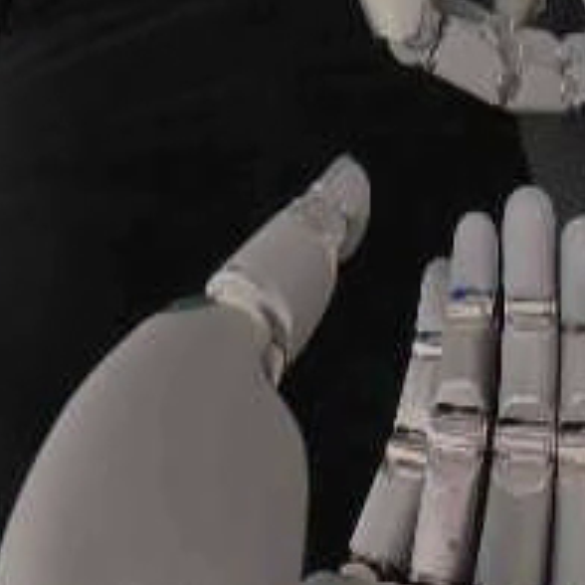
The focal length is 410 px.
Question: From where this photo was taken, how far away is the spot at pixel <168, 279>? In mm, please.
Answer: 780 millimetres

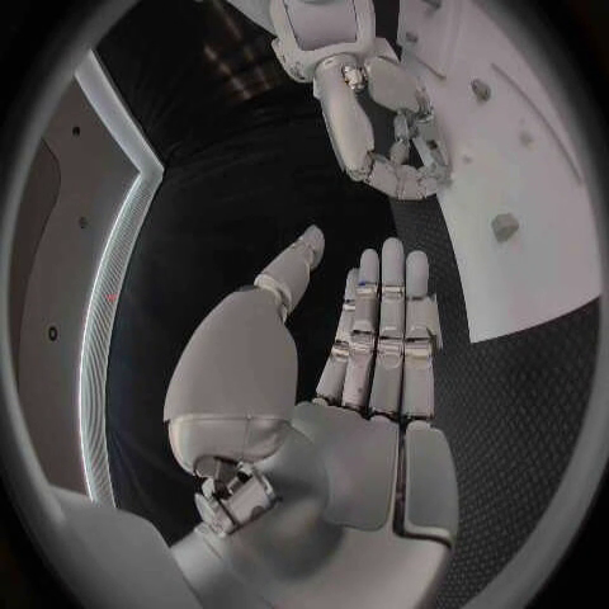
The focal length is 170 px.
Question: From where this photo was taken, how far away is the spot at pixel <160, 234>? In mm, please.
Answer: 955 millimetres

